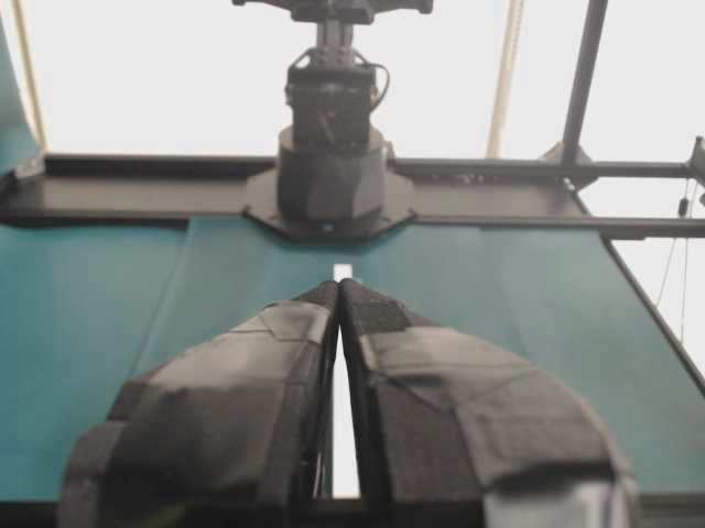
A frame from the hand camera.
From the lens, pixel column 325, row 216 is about 0.727 m away.
